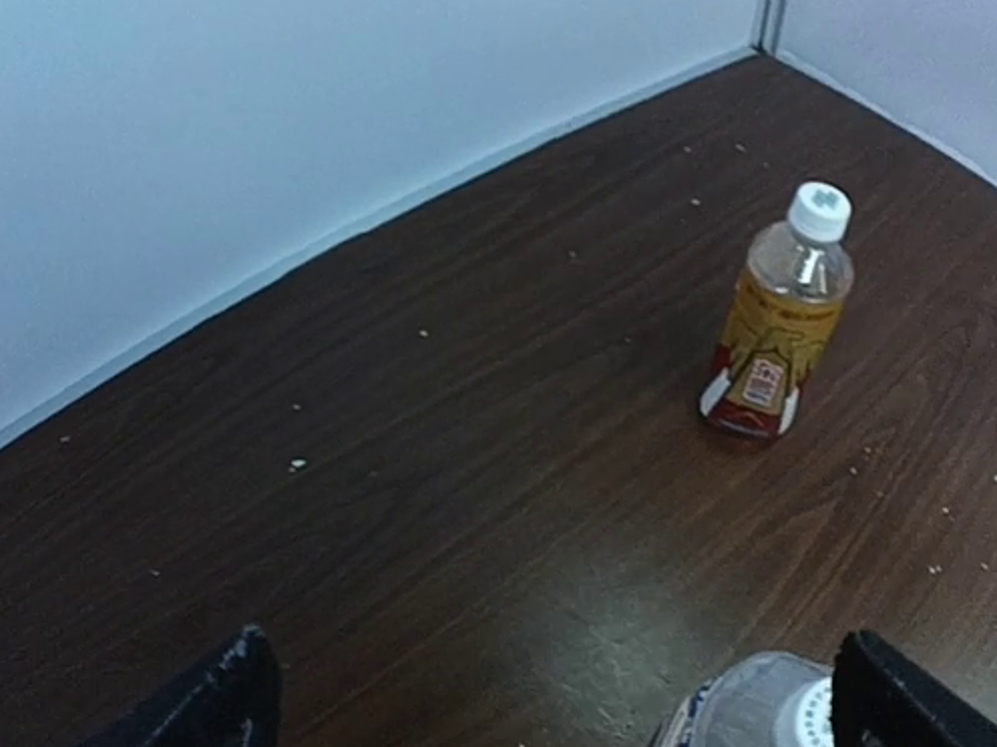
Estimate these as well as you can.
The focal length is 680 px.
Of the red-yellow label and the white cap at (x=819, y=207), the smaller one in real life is the white cap.
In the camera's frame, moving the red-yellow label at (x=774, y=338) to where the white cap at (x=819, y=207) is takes 11 mm to the right, 67 mm up and 44 mm back.
